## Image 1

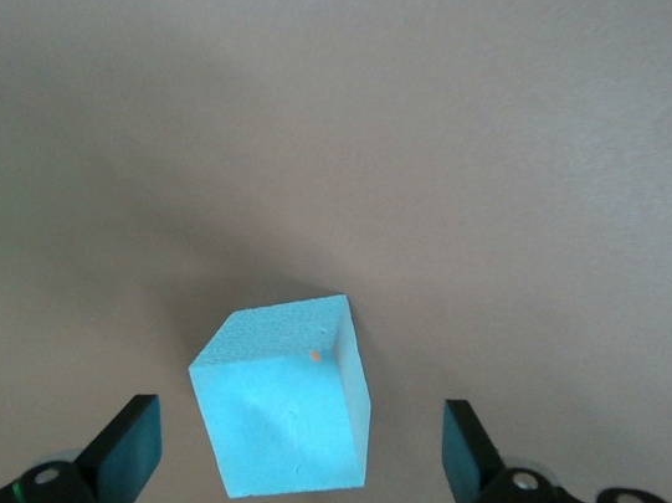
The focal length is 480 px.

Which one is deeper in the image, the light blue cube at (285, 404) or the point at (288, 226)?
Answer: The point at (288, 226)
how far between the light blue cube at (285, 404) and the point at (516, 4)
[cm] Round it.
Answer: Roughly 18 centimeters
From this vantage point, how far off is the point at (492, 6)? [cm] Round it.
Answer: Roughly 19 centimeters
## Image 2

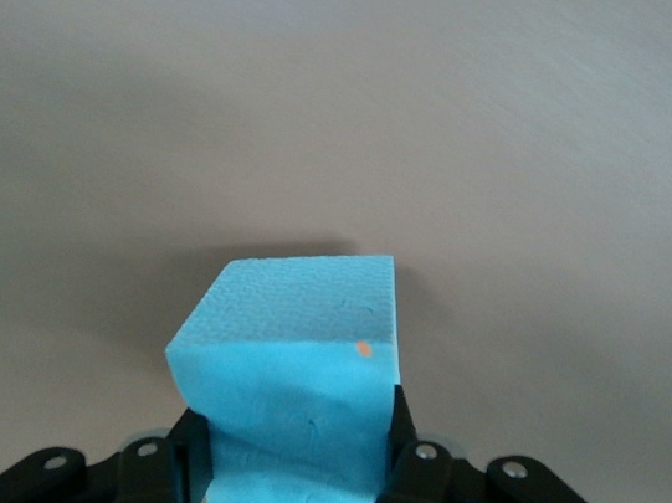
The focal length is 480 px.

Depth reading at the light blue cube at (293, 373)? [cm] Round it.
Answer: Roughly 12 centimeters
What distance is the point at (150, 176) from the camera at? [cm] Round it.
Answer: Roughly 18 centimeters
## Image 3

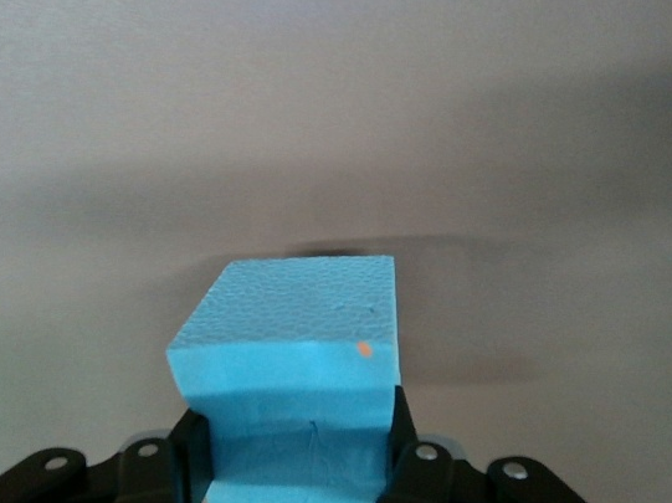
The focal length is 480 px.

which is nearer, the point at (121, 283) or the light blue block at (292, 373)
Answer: The light blue block at (292, 373)
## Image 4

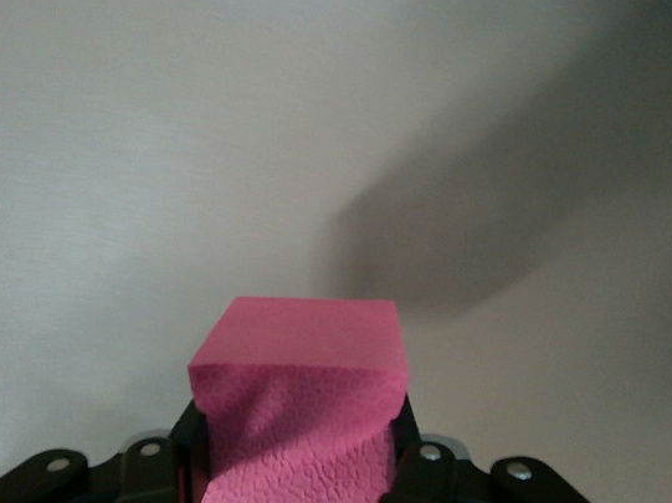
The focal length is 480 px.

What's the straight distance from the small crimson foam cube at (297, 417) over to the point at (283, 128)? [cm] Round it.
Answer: Roughly 14 centimeters
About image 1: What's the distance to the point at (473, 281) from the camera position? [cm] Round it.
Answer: Roughly 22 centimeters
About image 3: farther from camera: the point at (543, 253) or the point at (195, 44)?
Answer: The point at (543, 253)
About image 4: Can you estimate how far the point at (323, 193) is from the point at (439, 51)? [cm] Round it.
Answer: Roughly 8 centimeters
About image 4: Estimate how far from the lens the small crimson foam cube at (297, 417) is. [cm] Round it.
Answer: Roughly 14 centimeters
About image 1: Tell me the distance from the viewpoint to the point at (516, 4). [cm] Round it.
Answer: Roughly 19 centimeters
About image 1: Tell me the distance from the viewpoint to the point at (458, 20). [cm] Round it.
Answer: Roughly 20 centimeters
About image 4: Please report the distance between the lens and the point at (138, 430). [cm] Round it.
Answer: Roughly 29 centimeters
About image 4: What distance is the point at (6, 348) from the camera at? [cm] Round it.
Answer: Roughly 27 centimeters
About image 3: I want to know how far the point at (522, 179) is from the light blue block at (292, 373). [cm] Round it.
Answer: Roughly 12 centimeters
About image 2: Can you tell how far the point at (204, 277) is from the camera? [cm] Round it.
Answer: Roughly 20 centimeters
